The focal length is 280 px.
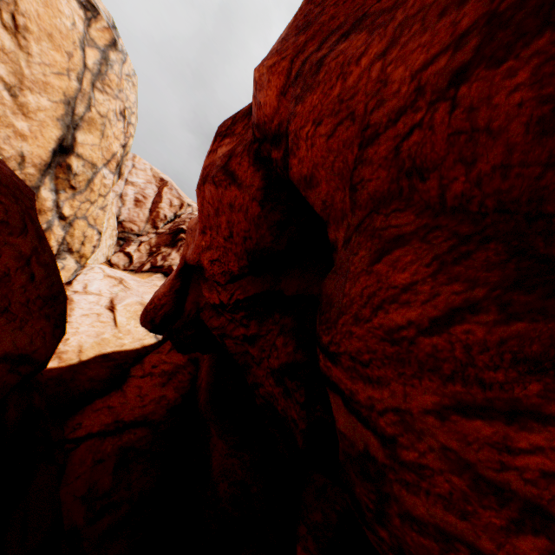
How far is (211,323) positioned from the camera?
8492 mm

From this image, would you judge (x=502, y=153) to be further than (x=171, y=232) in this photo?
No

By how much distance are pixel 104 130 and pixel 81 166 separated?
9.46 feet

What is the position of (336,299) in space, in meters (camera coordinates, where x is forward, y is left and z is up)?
(2.88, -0.62, -0.23)

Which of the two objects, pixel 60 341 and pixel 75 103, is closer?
pixel 60 341

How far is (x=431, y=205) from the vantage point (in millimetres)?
2119

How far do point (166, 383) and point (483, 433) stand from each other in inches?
672

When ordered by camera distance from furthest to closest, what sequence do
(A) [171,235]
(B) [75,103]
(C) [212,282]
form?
(A) [171,235]
(B) [75,103]
(C) [212,282]

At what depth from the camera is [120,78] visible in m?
17.9

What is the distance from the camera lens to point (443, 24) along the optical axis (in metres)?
1.83

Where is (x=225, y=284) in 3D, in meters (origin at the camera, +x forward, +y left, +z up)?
(7.46, 1.39, -0.20)

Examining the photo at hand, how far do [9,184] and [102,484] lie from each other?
14.4 m

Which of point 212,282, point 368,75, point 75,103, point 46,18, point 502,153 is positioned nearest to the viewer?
point 502,153

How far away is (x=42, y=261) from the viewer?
331 centimetres

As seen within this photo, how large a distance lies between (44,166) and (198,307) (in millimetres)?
12901

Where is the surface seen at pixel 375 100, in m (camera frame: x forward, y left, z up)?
(2.31, -0.81, 1.48)

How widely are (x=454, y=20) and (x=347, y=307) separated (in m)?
2.15

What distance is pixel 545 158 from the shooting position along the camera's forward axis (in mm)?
1427

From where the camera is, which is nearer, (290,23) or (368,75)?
(368,75)

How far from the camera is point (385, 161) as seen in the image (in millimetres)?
2352

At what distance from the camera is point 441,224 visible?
6.70 feet

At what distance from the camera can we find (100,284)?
18406 millimetres

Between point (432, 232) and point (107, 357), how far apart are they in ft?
61.7
